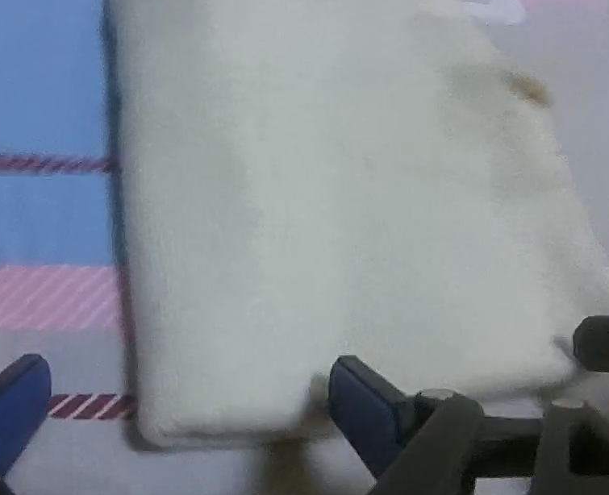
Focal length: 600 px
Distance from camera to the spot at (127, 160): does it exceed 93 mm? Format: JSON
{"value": true}
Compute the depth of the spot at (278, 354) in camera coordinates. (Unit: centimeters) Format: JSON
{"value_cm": 16.5}
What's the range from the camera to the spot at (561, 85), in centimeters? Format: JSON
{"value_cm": 34.0}
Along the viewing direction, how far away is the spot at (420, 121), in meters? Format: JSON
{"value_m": 0.235}
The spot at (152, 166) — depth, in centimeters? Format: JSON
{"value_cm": 19.1}
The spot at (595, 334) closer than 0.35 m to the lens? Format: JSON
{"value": true}
